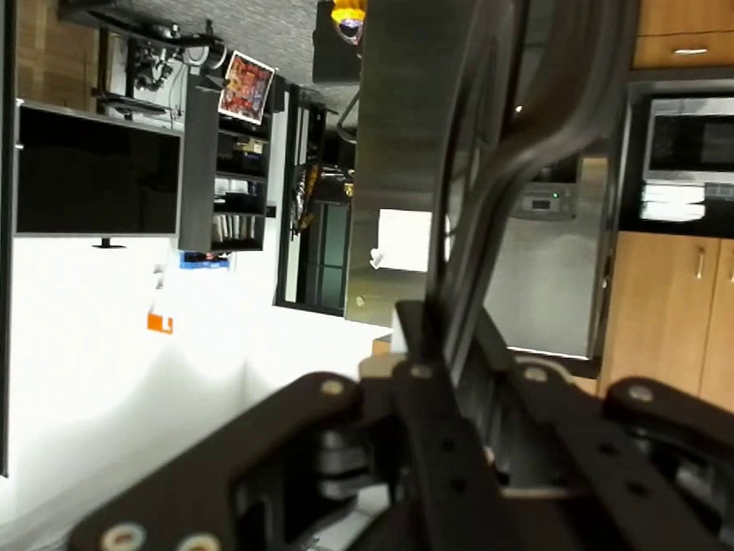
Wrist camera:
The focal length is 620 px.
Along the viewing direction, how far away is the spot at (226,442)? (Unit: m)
0.100

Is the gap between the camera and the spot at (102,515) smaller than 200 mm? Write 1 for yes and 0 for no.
1

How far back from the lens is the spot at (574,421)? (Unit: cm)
10.5

